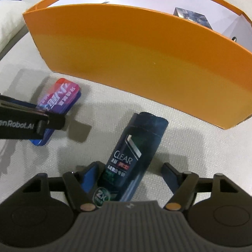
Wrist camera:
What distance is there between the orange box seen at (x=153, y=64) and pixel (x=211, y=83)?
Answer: 5.6 centimeters
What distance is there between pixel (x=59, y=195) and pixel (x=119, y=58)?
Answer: 15.3 centimeters
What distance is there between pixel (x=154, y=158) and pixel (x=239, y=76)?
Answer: 12.3 centimeters
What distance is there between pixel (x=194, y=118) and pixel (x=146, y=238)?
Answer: 17.2 centimeters
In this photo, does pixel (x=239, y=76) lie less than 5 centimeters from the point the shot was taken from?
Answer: no
